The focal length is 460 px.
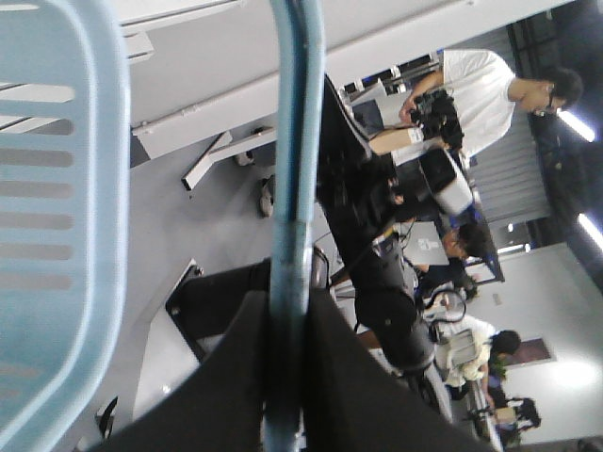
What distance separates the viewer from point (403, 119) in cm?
212.0

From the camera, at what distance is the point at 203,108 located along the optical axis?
1.510m

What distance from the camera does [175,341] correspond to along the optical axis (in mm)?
515

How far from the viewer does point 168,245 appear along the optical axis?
1792mm

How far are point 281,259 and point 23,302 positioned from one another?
0.733 ft

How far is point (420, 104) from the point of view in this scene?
209.6 cm

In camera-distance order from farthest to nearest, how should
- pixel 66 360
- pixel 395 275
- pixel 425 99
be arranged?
pixel 425 99
pixel 395 275
pixel 66 360

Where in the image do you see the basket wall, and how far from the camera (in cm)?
[57, 216], 26.9 cm

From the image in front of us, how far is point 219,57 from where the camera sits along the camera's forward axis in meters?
1.425

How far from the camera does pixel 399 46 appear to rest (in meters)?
1.333

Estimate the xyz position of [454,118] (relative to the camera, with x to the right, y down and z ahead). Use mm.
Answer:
(747, -397, 2105)

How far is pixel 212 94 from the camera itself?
1.497 m

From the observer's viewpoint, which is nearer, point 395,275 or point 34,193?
point 34,193

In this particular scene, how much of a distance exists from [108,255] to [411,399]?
220 millimetres

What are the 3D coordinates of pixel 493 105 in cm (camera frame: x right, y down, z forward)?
(86.9, -42.7, 199.0)

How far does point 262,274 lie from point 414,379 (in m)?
0.187

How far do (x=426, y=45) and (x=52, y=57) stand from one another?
123.6 centimetres

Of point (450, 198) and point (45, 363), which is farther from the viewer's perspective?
point (450, 198)
